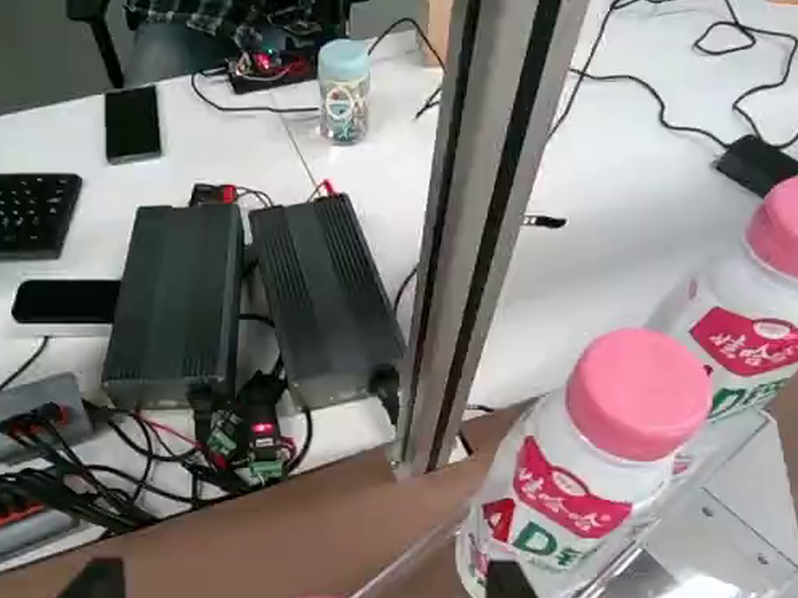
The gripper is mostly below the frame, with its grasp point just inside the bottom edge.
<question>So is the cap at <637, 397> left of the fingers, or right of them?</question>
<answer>Right!</answer>
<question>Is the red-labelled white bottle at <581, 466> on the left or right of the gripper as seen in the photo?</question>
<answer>Right!</answer>
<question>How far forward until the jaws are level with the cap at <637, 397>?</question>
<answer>3.9 centimeters in the pointing direction.</answer>
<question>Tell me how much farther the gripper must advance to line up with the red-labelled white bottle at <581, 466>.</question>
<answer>Roughly 5.6 centimeters ahead of the tips.</answer>
